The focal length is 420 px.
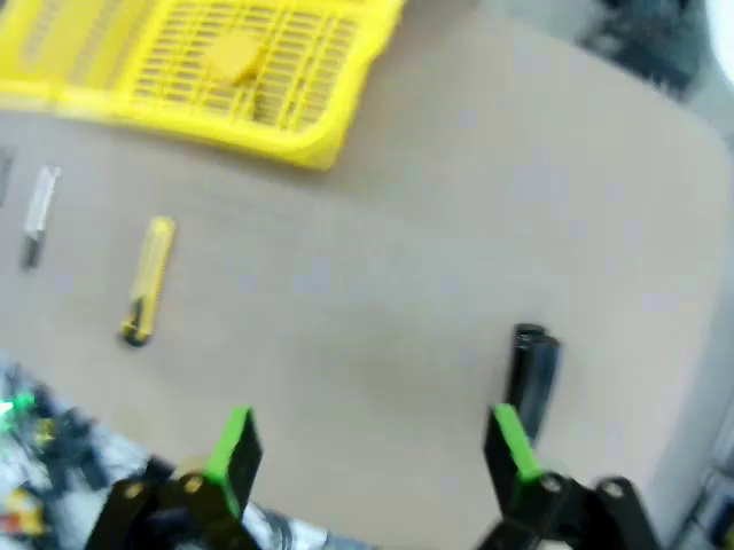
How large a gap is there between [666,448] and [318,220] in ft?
1.59

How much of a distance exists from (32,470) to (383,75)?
87.3 cm

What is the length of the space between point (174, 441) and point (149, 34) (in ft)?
1.56

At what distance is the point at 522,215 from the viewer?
38.6 cm

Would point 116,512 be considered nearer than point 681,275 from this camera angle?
Yes

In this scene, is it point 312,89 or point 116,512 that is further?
point 312,89

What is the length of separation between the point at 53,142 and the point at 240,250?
322mm

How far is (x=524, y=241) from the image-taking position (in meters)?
0.39

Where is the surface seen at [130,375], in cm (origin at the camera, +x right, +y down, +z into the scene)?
(-26.5, 10.0, 40.6)

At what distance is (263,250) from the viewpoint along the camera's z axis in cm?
39.7

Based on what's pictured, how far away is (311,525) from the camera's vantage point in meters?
0.40

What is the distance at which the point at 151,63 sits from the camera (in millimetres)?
396

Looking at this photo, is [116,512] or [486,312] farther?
[486,312]

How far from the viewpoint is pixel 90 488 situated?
0.55 m

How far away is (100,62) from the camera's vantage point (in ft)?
1.11

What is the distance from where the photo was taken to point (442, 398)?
39.2cm

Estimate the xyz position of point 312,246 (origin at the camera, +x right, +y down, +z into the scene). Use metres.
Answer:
(-0.052, -0.037, 0.395)

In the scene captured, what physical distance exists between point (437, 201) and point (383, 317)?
0.12 meters

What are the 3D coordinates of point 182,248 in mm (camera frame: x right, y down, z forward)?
(-191, -39, 401)

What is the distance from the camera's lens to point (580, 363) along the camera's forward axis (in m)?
0.39

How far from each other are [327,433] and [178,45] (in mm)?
464
